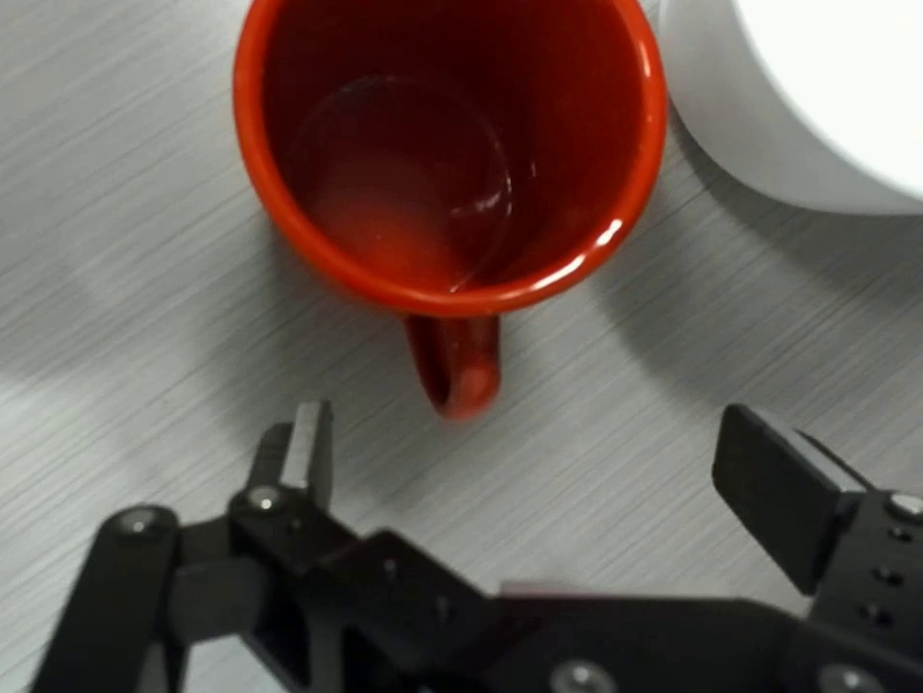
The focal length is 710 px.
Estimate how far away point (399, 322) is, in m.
0.22
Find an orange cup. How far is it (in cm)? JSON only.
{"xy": [388, 183], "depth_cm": 22.0}
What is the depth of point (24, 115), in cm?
21.0
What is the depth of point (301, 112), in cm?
20.9
